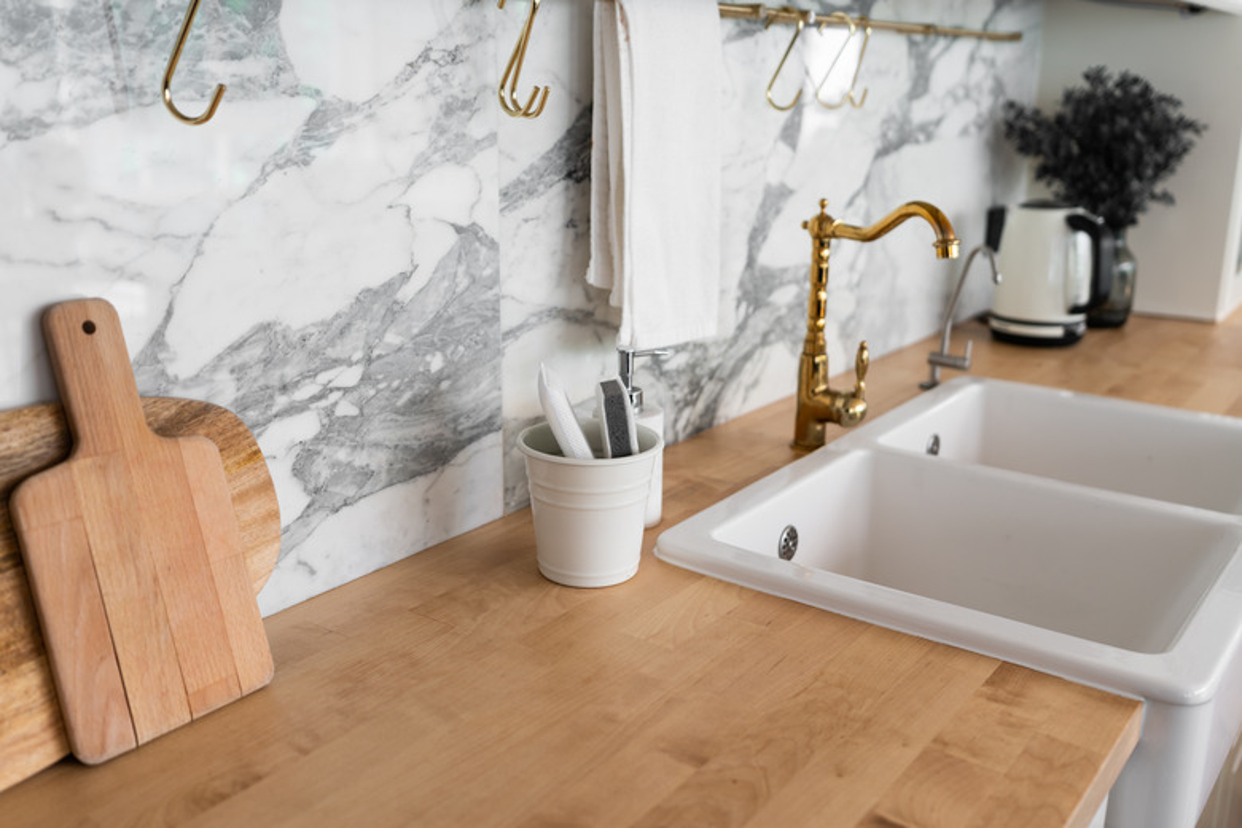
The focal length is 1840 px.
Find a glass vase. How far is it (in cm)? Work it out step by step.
Pixel: (1118, 289)
Endpoints: (1109, 327), (1124, 231)
Span in pixels = √((1124 − 1109)² + (327 − 231)²) = 97 px
Physical span ≈ 15.1 cm
Distance from the camera = focal length × physical span ÷ span in pixels = 1840 × 15.1 ÷ 97 = 286.4 cm
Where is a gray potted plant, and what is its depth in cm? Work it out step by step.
Pixel: (1109, 160)
Endpoints: (1093, 67), (1128, 316)
Span in pixels = √((1128 − 1093)² + (316 − 67)²) = 251 px
Physical span ≈ 38.8 cm
Distance from the camera = focal length × physical span ÷ span in pixels = 1840 × 38.8 ÷ 251 = 284.4 cm
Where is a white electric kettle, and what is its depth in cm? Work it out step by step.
Pixel: (1048, 271)
Endpoints: (1037, 344), (1058, 204)
Span in pixels = √((1058 − 1037)² + (344 − 204)²) = 142 px
Physical span ≈ 20.7 cm
Distance from the camera = focal length × physical span ÷ span in pixels = 1840 × 20.7 ÷ 142 = 268.2 cm
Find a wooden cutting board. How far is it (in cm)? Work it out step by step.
Pixel: (134, 554)
Endpoints: (86, 300), (166, 730)
Span in pixels = √((166 − 86)² + (730 − 300)²) = 437 px
Physical span ≈ 36.5 cm
Distance from the camera = focal length × physical span ÷ span in pixels = 1840 × 36.5 ÷ 437 = 153.7 cm
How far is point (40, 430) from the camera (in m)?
1.522
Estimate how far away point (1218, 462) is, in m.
2.227
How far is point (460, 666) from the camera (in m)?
1.652
